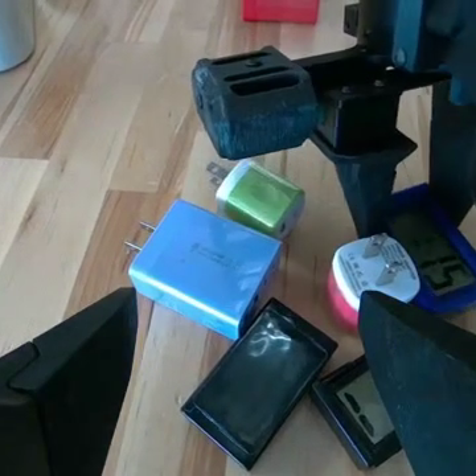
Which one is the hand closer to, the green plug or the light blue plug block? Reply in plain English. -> Of the light blue plug block and the green plug, the fingertips are closer to the light blue plug block.
